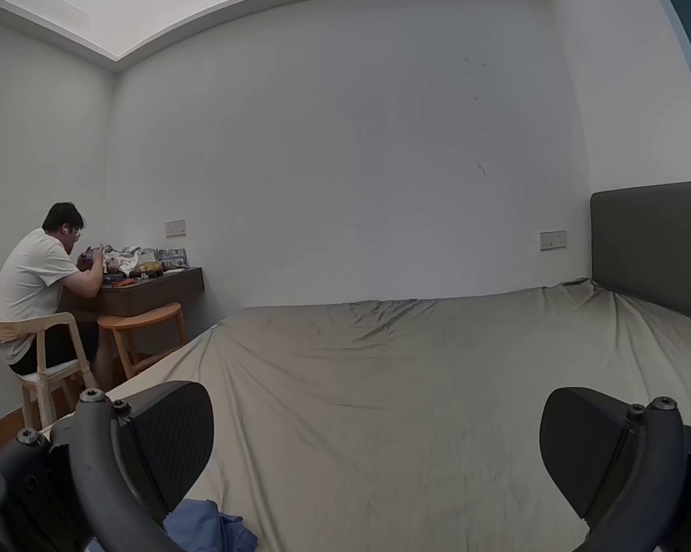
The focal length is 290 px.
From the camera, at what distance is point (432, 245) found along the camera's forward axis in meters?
1.394

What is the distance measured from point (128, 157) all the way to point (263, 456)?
2.137 meters

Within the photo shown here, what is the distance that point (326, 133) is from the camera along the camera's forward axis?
1374 mm

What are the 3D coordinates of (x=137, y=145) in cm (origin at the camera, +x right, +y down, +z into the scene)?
(-150.0, -85.2, 158.4)

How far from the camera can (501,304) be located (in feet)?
3.926

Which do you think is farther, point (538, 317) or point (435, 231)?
point (435, 231)

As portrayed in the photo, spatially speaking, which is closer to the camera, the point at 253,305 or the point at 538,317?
the point at 538,317

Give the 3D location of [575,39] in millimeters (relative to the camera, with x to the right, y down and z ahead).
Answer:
(1257, -1295, 877)

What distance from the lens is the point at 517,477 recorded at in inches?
13.85

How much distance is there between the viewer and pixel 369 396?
69.2cm

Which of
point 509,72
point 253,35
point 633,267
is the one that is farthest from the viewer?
point 253,35

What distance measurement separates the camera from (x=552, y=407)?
75 mm

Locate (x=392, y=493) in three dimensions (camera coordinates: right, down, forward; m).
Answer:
(0.064, 0.359, 0.392)

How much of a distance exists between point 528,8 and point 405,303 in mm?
1965

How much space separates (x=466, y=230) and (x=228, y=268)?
1320 millimetres

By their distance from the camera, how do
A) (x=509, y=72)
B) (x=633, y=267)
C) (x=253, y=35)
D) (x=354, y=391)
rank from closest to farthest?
(x=354, y=391), (x=633, y=267), (x=509, y=72), (x=253, y=35)

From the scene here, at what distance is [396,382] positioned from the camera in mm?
743

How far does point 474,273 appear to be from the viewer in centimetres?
138.3

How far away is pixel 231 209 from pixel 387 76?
1.115 m

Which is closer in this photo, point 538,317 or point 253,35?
point 538,317

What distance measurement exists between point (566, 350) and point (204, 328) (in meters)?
1.862

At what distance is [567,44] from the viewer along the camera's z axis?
0.967 metres

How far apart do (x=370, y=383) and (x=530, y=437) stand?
427 mm
